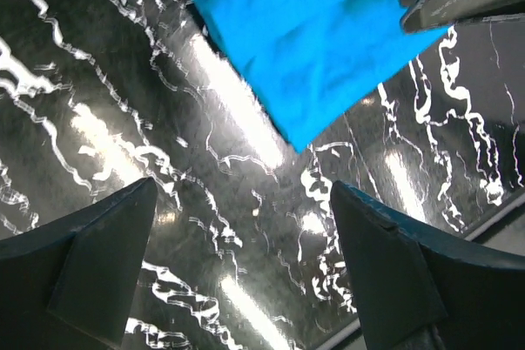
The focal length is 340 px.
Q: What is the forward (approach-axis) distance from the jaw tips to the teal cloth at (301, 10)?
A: Approximately 14.9 cm.
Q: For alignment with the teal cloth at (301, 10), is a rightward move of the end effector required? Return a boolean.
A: true
